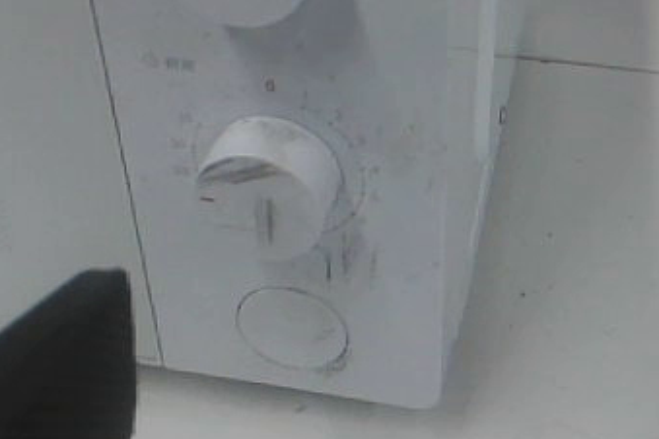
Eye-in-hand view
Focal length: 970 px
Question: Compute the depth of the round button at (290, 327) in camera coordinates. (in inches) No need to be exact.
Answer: 12

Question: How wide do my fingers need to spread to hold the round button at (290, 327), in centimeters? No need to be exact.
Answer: 4

